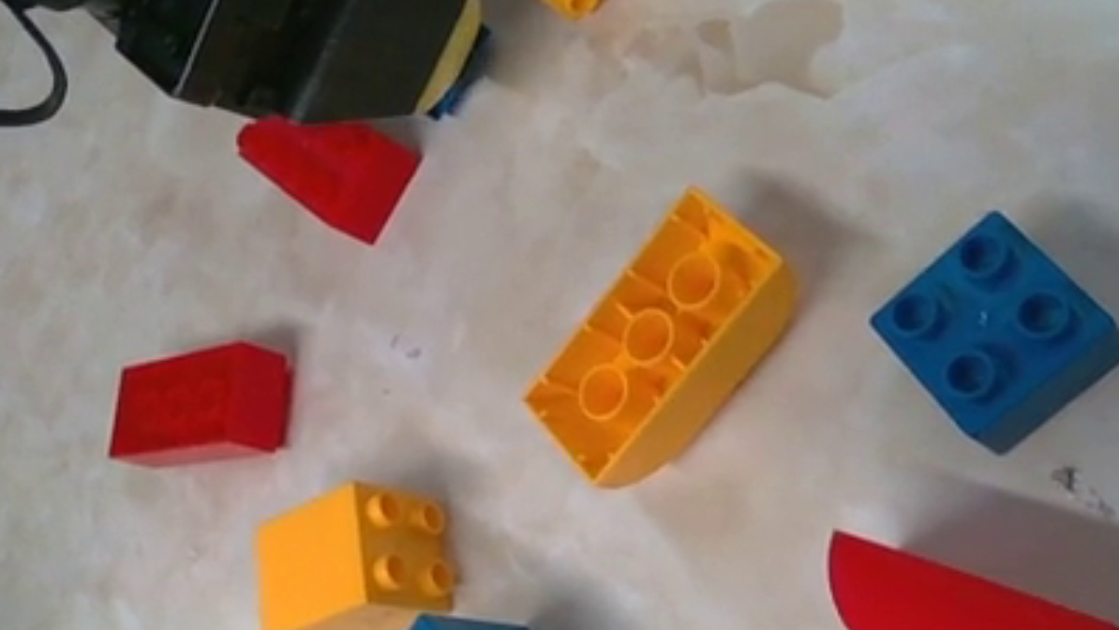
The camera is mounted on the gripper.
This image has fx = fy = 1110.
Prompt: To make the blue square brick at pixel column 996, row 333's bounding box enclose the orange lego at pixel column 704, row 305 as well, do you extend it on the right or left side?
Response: left

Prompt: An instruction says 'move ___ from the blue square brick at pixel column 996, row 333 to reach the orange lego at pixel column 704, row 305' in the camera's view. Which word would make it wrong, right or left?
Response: right

